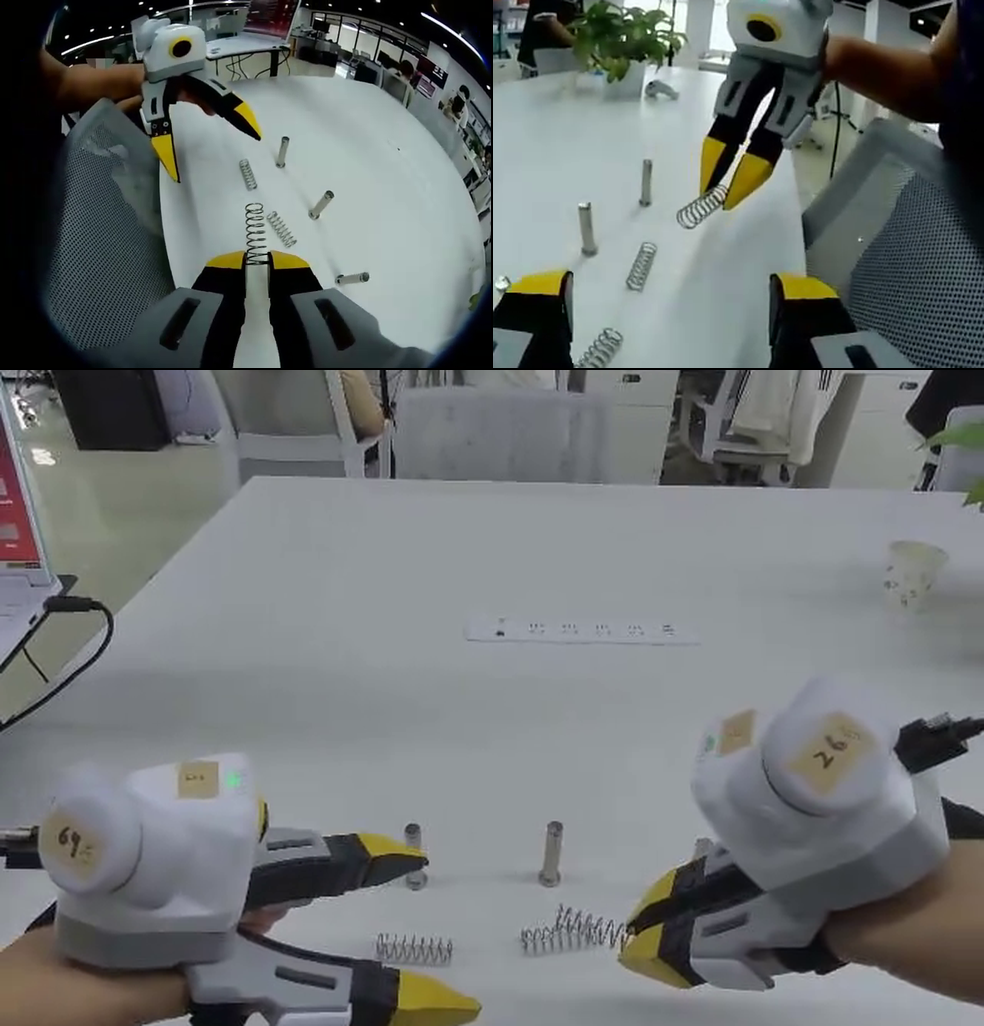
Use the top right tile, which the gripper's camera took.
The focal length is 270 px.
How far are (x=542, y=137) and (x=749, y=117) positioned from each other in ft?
1.397

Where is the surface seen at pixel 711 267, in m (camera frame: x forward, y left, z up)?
(0.250, 0.023, -0.081)

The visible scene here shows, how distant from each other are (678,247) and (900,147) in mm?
269

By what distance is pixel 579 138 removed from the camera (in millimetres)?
433

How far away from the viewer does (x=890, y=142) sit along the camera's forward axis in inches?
11.00

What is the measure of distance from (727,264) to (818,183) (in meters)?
2.334

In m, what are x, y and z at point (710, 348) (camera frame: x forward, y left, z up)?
(0.173, 0.013, -0.125)

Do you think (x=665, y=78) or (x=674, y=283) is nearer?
(x=674, y=283)

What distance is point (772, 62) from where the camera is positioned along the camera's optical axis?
0.678 feet

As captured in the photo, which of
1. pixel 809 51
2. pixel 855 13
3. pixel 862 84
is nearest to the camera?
pixel 809 51

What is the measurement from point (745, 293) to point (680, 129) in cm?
43.6

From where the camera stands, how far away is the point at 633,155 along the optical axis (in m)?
0.420

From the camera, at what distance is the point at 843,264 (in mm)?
277

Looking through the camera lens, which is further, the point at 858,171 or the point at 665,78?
the point at 665,78

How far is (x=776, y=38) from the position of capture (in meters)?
0.169

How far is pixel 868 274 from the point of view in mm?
234

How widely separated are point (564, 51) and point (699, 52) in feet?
13.337

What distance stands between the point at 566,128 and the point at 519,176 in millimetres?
219

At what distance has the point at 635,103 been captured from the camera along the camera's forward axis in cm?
72.7

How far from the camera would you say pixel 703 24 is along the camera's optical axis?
4469mm

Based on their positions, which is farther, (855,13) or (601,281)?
(855,13)

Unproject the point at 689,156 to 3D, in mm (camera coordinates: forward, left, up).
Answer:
(459, 86, 48)

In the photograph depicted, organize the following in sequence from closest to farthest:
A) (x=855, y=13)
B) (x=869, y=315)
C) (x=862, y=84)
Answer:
(x=869, y=315), (x=862, y=84), (x=855, y=13)
